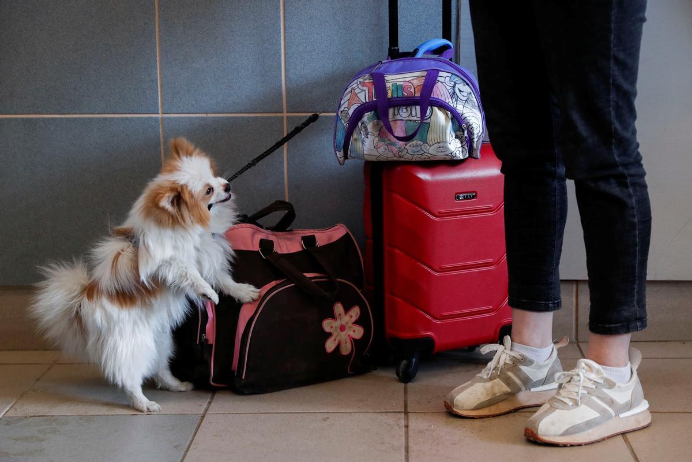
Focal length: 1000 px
Q1. how long is the thing, the trolls backpack
A1. Approx. 34 centimeters.

Q2. Measure the white sneaker at (590, 406) for me, longest side.
A2. Approx. 25 centimeters.

Q3. In the actual world, the white sneaker at (590, 406) is how far from the trolls backpack at (410, 110)?
A3. Approx. 76 centimeters.

Q4. Compare the red hard-shell suitcase with the white sneaker at (590, 406): which one is closer to the camera?
A4. The white sneaker.

